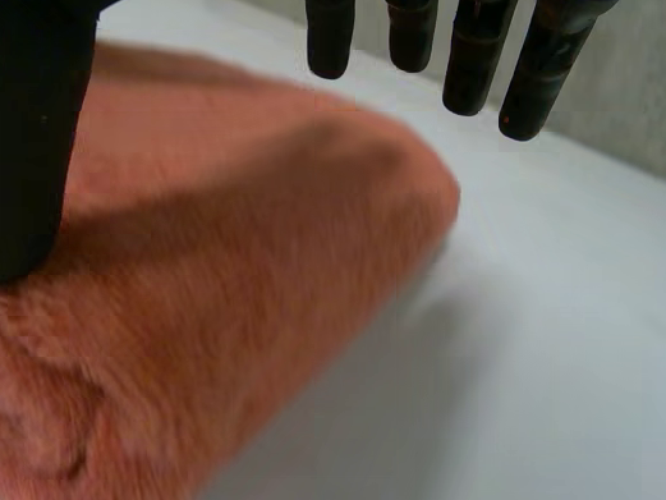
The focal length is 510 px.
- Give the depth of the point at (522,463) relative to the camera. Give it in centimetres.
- 21.8 cm
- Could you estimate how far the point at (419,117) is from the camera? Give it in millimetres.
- 515 mm
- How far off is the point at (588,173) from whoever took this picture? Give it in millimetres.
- 499 mm
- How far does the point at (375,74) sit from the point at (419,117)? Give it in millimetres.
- 125 mm
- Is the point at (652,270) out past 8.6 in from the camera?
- Yes
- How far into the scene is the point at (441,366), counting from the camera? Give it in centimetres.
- 24.9 cm
